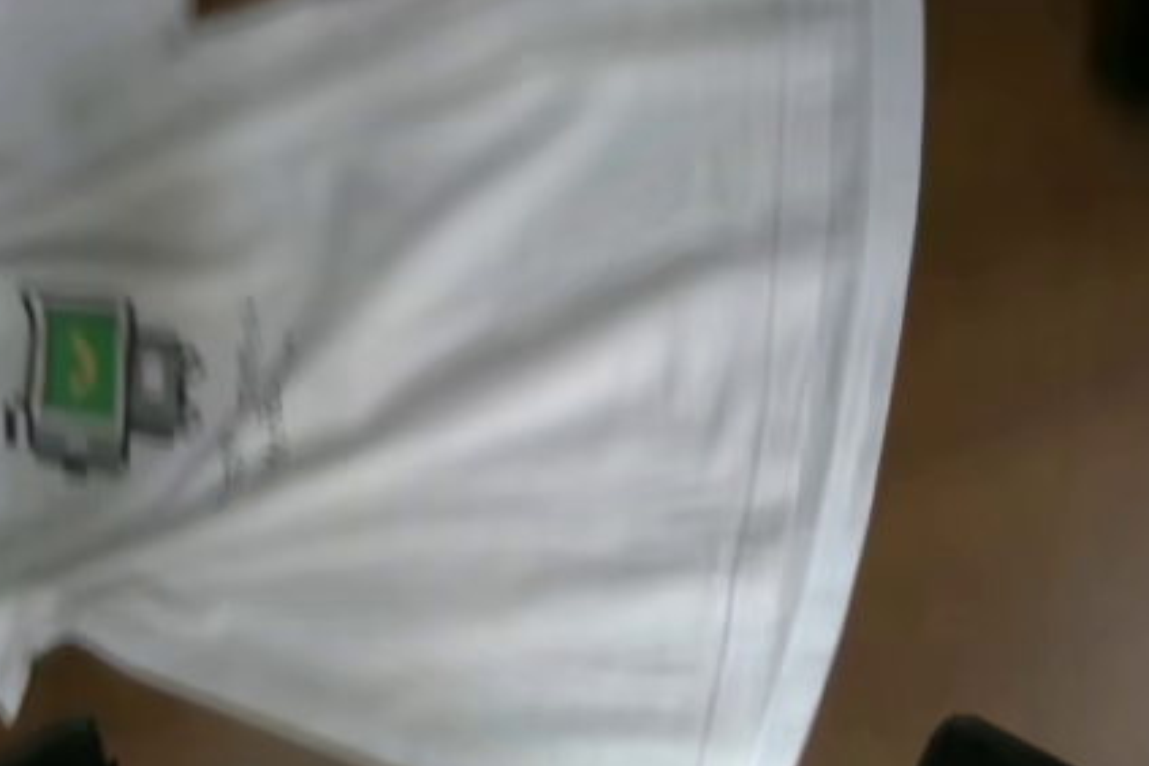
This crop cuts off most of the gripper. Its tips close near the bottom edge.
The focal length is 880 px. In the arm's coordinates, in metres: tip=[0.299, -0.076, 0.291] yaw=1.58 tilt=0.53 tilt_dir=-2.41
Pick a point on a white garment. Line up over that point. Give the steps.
White garment: at (495, 191)
Spot straight below the gripper: (771, 488)
Error right in the image: about -0.130 m
Error up in the image: about 0.137 m
Image right, in the arm's axes = (cos(yaw), sin(yaw)) = (cos(1.58), sin(1.58)) = (-0.009, 1.000)
Image up, in the arm's axes = (-sin(yaw), cos(yaw)) = (-1.000, -0.009)
Move = error right * image right + error up * image up = -0.130 * (-0.009, 1.000) + 0.137 * (-1.000, -0.009) = (-0.136, -0.131) m
New position = tip + move = (0.299, -0.076) + (-0.136, -0.131) = (0.163, -0.207) m
Distance to move = sqrt((-0.136)^2 + (-0.131)^2) = 0.189 m
Lined up before moving (within 0.02 m)? 0.189 >= 0.02, so no
